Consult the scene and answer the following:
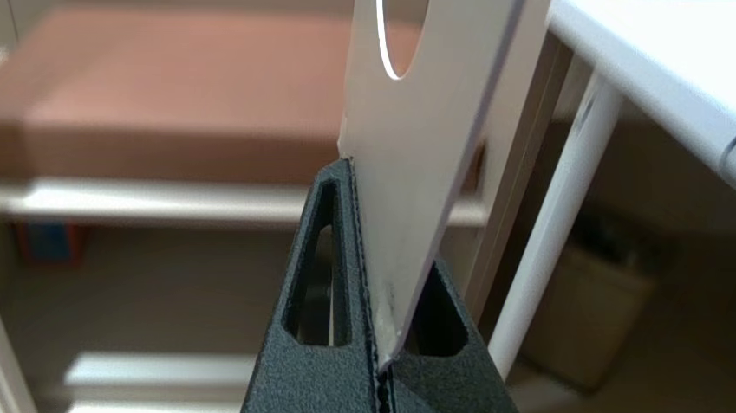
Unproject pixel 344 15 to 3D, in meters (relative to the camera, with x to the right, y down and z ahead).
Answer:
(-0.048, -0.368, 1.080)

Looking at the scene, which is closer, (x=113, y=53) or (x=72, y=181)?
(x=72, y=181)

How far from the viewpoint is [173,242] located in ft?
3.783

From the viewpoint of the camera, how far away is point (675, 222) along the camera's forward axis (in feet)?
5.235

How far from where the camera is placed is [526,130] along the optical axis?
27.16 inches

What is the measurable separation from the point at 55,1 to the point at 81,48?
262 mm

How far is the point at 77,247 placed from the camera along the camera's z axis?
1.052 m

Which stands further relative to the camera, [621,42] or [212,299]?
[212,299]

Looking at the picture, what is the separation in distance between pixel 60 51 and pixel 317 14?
0.476 meters

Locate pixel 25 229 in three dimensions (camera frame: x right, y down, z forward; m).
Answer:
(-0.650, 0.045, 0.991)

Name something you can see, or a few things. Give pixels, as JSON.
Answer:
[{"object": "sign", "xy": [429, 70]}]

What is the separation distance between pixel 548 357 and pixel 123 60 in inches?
36.05

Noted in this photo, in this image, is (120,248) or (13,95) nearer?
(13,95)

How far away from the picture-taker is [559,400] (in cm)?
108.0

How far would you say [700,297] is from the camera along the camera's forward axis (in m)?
1.374

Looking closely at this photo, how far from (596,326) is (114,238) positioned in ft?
3.112

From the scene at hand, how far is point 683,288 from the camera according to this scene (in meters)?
1.384

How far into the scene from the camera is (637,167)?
1466mm
